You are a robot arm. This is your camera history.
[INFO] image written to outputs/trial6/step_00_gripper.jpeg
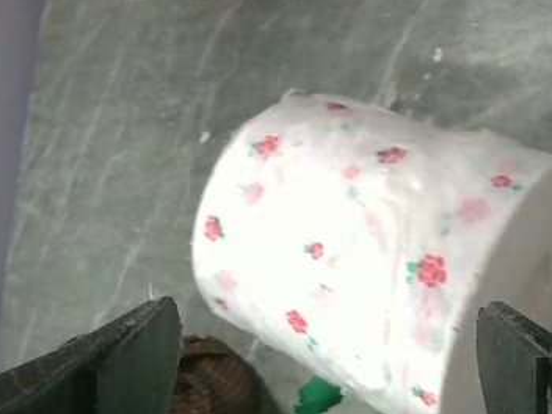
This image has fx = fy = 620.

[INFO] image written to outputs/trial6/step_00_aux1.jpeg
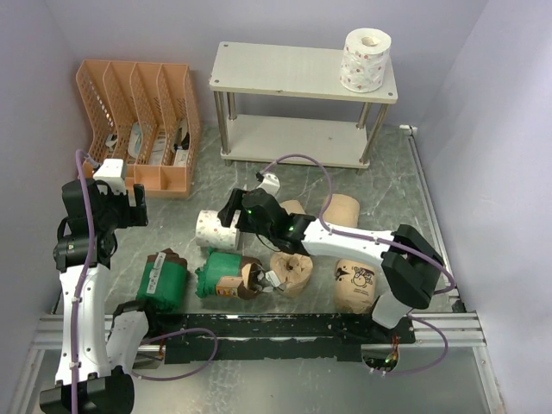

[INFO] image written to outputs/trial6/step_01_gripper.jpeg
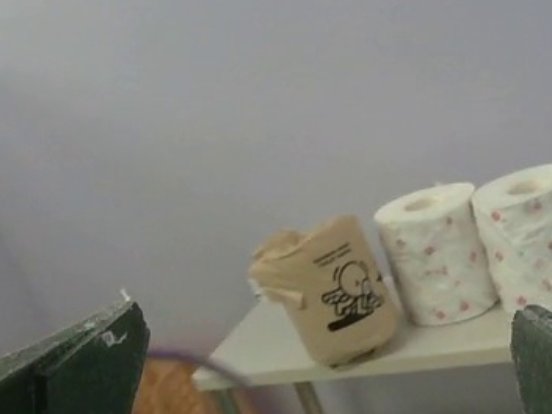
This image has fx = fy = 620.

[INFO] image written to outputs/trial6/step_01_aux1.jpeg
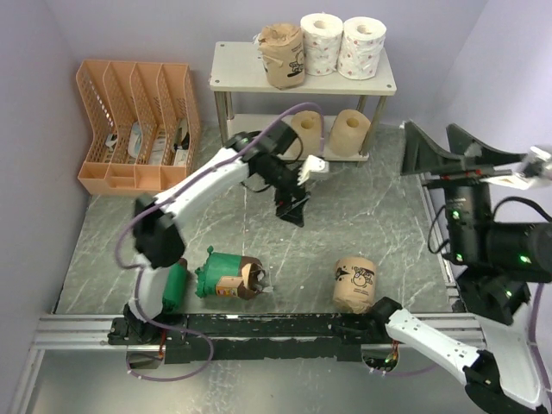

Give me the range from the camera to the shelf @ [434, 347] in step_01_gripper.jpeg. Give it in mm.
565
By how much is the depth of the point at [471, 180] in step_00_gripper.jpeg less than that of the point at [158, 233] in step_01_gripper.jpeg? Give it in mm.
761
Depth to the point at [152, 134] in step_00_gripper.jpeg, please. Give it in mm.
446
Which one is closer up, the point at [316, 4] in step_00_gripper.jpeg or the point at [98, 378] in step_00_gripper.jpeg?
point at [98, 378] in step_00_gripper.jpeg
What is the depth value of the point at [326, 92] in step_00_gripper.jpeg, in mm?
341
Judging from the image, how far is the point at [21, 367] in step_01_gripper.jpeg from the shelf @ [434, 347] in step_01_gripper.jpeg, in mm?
510
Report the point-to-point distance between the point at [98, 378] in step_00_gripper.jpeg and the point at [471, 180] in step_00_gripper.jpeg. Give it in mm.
124
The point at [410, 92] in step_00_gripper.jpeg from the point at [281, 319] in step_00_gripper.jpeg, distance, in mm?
144
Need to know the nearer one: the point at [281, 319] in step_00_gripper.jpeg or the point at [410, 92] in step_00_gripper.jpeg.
point at [281, 319] in step_00_gripper.jpeg
